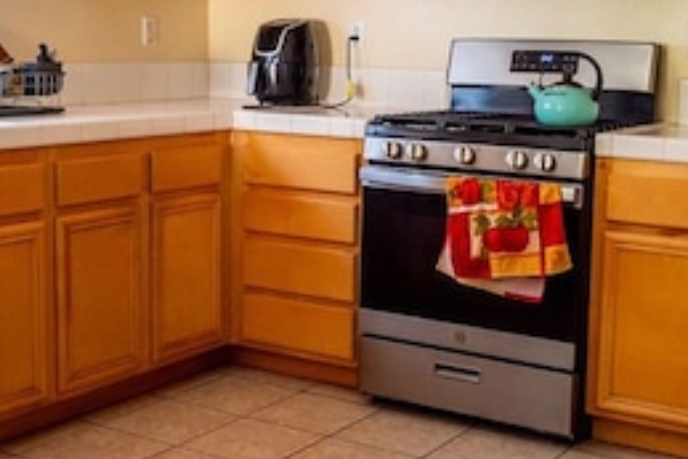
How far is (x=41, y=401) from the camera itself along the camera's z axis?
3277mm

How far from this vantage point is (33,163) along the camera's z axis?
318 centimetres

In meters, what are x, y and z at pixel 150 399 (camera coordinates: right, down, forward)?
(-0.61, 0.53, 3.67)

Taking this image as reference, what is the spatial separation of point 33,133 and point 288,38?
1196 millimetres

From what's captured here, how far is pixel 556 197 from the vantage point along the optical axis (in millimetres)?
3167

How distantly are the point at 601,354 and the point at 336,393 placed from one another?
924mm

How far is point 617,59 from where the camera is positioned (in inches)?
143

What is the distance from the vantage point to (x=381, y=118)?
351cm

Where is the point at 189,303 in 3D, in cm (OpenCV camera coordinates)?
(-50, 24, 378)

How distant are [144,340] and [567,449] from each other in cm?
132

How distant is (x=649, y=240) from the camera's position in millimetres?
3130

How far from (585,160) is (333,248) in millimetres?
930

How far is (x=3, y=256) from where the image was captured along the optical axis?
3119 millimetres

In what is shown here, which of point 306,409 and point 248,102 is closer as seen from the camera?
point 306,409

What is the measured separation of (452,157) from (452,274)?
0.34 m

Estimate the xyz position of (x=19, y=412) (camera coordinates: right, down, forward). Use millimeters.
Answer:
(-894, 504, 3222)

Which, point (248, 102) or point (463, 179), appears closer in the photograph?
point (463, 179)

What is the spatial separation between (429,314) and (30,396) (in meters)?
1.17

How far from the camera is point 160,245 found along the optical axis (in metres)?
3.64

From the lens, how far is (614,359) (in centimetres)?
323

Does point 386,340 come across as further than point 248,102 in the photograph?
No
